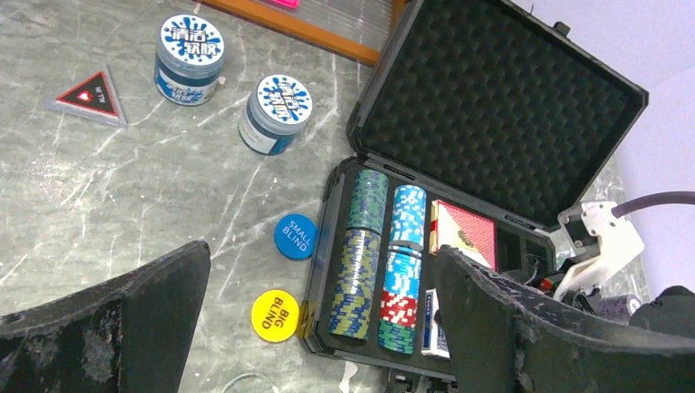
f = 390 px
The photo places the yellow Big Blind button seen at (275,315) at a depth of 38.8 cm.
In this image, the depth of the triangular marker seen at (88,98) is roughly 37.2 cm.
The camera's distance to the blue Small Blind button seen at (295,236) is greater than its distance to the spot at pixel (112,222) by 7.4 cm.
